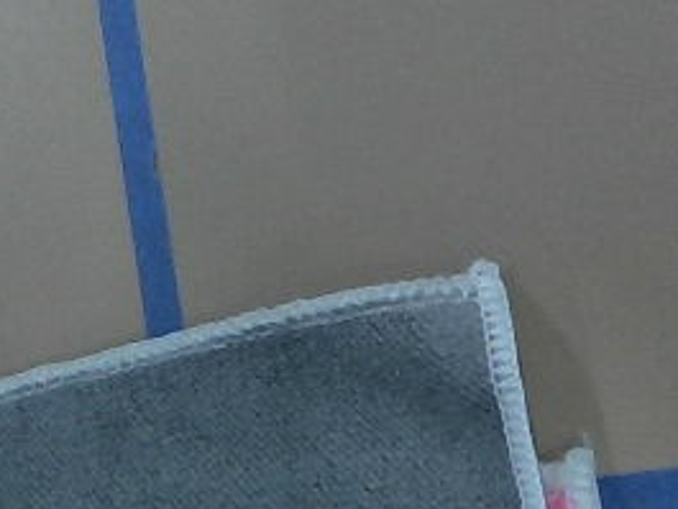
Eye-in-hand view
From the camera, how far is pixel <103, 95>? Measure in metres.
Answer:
Roughly 0.285 metres.
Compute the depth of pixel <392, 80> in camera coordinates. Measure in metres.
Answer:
Roughly 0.251 metres.
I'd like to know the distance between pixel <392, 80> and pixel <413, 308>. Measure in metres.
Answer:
Roughly 0.049 metres.
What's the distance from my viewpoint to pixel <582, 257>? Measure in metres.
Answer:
Roughly 0.232 metres.
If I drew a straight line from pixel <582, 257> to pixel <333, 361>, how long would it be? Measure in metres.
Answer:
Roughly 0.058 metres.
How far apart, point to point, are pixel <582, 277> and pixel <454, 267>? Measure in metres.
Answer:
Roughly 0.028 metres.
